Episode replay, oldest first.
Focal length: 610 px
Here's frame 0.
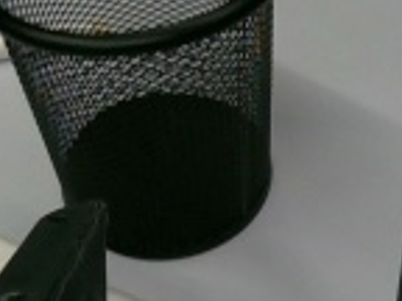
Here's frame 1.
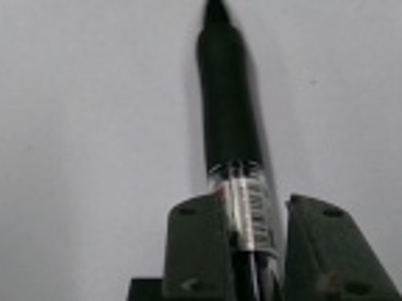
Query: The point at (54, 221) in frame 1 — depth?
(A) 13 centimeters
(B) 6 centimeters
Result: A
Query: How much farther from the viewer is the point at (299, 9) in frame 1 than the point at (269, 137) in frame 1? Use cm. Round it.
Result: 2 centimeters
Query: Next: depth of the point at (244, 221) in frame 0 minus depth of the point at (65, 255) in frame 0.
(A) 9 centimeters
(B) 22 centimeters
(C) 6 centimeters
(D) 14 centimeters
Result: D
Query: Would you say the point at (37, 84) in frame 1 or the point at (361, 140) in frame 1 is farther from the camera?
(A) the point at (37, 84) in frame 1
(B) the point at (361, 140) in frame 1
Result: A
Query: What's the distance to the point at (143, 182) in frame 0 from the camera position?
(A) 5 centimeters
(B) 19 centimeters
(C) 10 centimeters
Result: B
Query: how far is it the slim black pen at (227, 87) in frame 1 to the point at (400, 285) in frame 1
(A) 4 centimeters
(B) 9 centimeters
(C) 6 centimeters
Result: C
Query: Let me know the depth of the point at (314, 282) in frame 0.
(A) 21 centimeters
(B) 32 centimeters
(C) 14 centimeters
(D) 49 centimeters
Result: A
